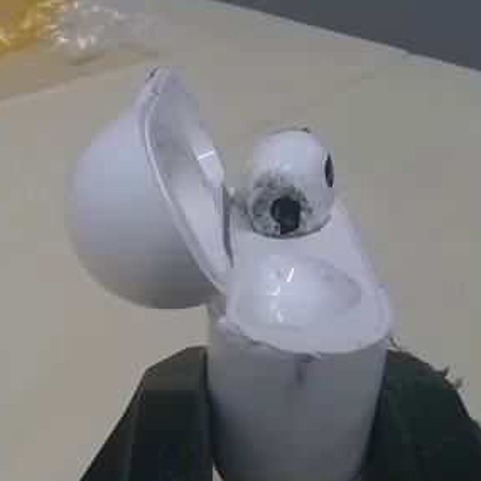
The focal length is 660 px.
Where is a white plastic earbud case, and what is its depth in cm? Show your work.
Pixel: (299, 313)
Opposite edges: (130, 109), (362, 463)
Size in pixels = sqrt((362 - 130)^2 + (463 - 109)^2) = 423 px
Physical size ≈ 4.8 cm
Depth = focal length * physical size / size in pixels = 660 * 4.8 / 423 = 7.5 cm
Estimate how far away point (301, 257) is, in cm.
7.3
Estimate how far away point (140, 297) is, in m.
0.074
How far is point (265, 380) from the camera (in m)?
0.069
